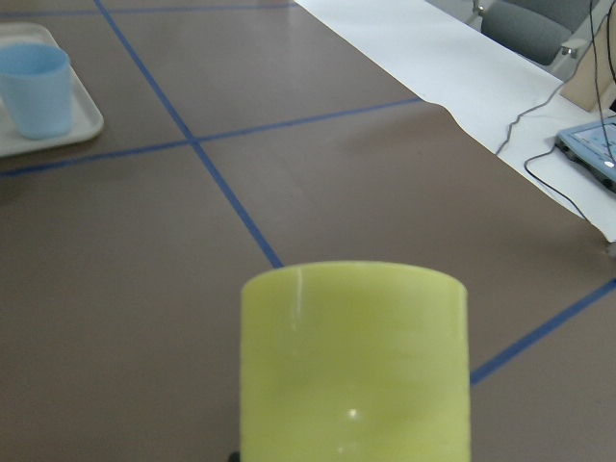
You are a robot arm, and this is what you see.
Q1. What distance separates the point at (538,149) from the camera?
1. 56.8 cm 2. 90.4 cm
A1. 2

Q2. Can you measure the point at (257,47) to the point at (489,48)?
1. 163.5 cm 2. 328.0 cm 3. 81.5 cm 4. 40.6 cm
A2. 3

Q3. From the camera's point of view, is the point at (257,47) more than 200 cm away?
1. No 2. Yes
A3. 1

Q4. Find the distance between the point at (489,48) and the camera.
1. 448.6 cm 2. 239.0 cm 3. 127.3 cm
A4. 3

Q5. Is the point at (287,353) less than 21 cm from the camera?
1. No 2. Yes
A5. 2

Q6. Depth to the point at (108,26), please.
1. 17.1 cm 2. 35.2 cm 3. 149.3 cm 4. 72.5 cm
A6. 4

